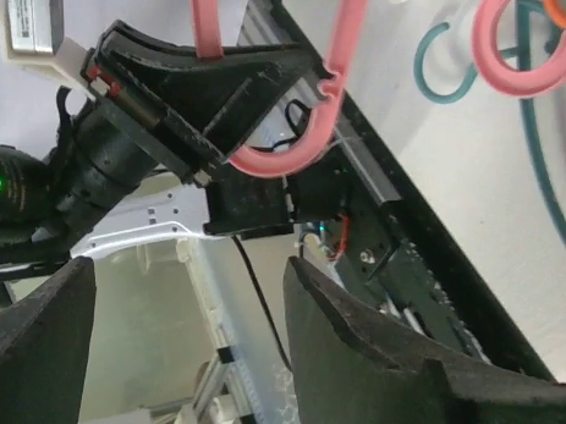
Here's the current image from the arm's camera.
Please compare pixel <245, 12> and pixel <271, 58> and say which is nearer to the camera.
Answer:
Pixel <271, 58>.
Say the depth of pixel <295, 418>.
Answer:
Approx. 74.0 centimetres.
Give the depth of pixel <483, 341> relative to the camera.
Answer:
Approx. 44.6 centimetres.
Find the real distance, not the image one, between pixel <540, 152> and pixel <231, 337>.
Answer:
Approx. 66.2 centimetres.
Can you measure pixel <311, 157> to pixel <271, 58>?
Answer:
Approx. 7.4 centimetres.
